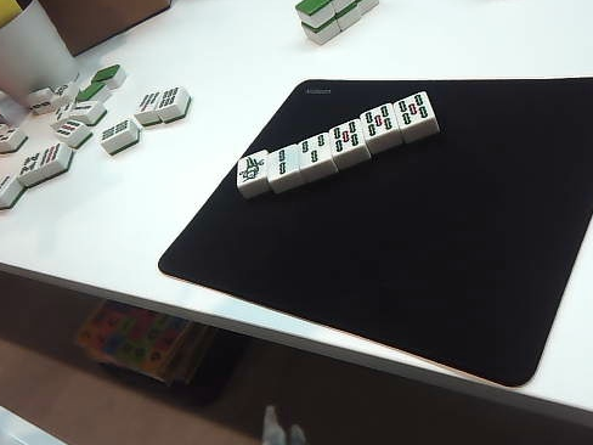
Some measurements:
Is it pixel (257, 237) or pixel (154, 21) that's closer to the camera?
a. pixel (257, 237)
b. pixel (154, 21)
Answer:
a
Pixel (523, 255) — depth?
a. 25 cm
b. 38 cm
Answer:
b
Along the viewing direction, how far away is pixel (486, 388)?
a. 34 cm
b. 19 cm
Answer:
a
How far would I have to move to get from pixel (486, 388) to pixel (154, 21) in a straight line?
a. 93 cm
b. 54 cm
c. 160 cm
Answer:
a
Camera distance of pixel (287, 398)?
a. 89 cm
b. 130 cm
c. 61 cm
d. 42 cm
Answer:
b
Say whether pixel (164, 441) is located less than 200 cm from the camera that shot this.
a. Yes
b. No
Answer:
a
